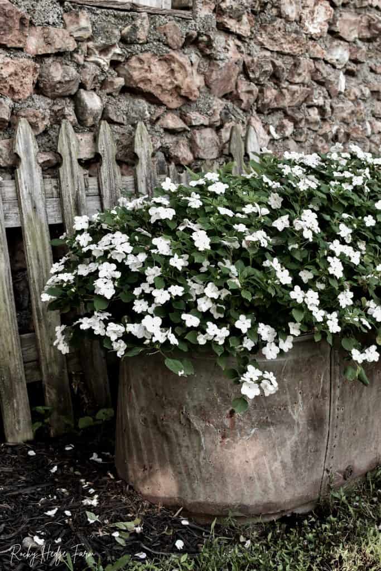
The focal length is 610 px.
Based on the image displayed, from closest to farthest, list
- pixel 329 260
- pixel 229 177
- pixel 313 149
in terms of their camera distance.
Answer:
1. pixel 329 260
2. pixel 229 177
3. pixel 313 149

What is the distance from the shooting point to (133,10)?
2799mm

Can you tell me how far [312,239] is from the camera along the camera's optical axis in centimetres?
212

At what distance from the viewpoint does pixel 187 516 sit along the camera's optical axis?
219 cm

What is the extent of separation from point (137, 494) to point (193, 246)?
953 millimetres

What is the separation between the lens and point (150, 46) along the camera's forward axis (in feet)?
9.44

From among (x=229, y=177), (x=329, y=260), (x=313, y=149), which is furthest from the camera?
(x=313, y=149)

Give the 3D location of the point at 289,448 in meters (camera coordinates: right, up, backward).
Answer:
(0.35, -0.58, -2.17)

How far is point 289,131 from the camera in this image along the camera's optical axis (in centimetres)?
365

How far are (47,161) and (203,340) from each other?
1192 mm

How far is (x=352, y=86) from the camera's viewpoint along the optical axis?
4047mm

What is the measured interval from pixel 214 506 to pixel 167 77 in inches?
77.3

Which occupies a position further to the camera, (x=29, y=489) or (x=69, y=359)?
(x=69, y=359)

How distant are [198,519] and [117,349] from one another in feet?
2.31

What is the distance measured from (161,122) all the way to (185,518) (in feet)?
6.02

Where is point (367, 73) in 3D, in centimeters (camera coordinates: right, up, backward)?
(121, 145, -415)

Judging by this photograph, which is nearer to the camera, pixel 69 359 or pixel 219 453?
pixel 219 453

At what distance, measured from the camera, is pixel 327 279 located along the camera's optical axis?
6.84 feet

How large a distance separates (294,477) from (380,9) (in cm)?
328

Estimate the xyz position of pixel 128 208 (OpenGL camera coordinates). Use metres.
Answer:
(-0.24, 0.29, -2.33)

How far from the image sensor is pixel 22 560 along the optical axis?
191cm

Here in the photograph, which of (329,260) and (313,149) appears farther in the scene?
(313,149)

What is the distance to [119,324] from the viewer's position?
2.07 metres
